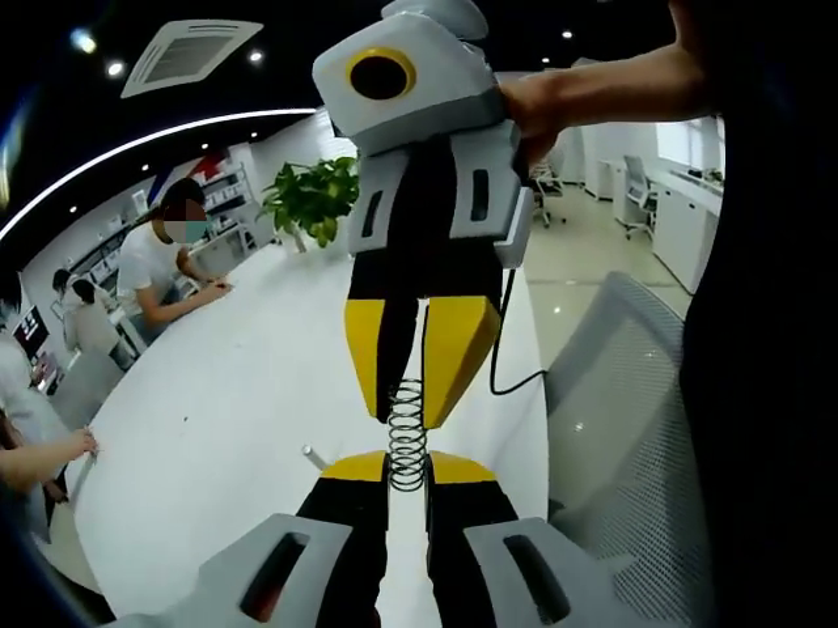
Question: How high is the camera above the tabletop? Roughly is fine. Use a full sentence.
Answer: The lens's height over the tabletop is 28 cm.

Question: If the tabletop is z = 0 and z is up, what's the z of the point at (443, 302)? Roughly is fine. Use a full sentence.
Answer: Relative to the tabletop, the height of the point at (443, 302) is 23 cm.

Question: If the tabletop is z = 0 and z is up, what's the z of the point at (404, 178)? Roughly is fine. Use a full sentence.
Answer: Measured up from the tabletop, the point at (404, 178) is at 26 cm.

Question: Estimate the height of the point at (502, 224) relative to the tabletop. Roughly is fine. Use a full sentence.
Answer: The point at (502, 224) is 25 cm above the tabletop.

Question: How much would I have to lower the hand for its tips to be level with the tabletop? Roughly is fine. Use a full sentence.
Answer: The tool tip's height over the tabletop is 16 cm.

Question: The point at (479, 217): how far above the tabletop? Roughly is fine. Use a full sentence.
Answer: Relative to the tabletop, the height of the point at (479, 217) is 25 cm.

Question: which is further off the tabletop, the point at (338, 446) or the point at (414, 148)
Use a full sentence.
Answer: The one that's higher is the point at (414, 148).

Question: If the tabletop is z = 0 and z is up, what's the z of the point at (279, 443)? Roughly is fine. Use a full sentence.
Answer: Relative to the tabletop, the height of the point at (279, 443) is 0 cm.

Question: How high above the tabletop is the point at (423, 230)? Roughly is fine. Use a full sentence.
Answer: Measured up from the tabletop, the point at (423, 230) is at 24 cm.

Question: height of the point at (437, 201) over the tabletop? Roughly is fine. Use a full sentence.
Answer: The point at (437, 201) is 25 cm above the tabletop.

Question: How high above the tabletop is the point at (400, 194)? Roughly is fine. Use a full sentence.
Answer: Measured up from the tabletop, the point at (400, 194) is at 26 cm.

